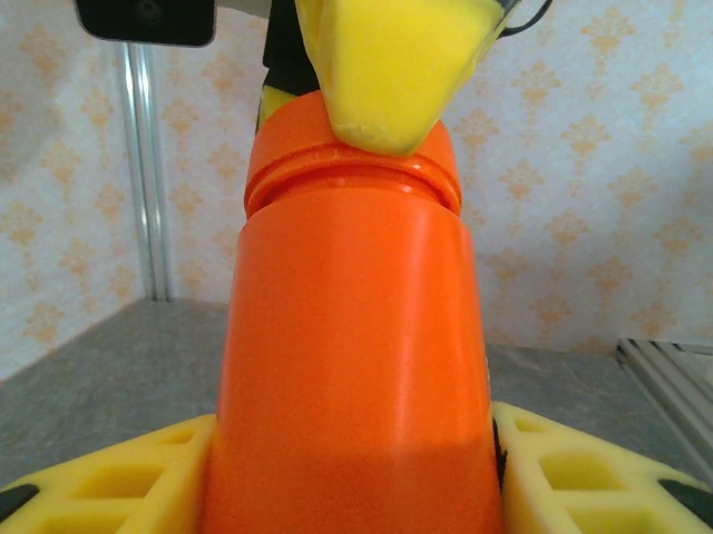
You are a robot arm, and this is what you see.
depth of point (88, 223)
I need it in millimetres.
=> 589 mm.
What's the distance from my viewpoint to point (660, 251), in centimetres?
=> 59.6 cm.
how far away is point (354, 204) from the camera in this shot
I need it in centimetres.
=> 7.5 cm.
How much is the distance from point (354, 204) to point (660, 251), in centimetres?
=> 67.2 cm.
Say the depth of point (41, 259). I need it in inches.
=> 20.5 in.
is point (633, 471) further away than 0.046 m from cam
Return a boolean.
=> True
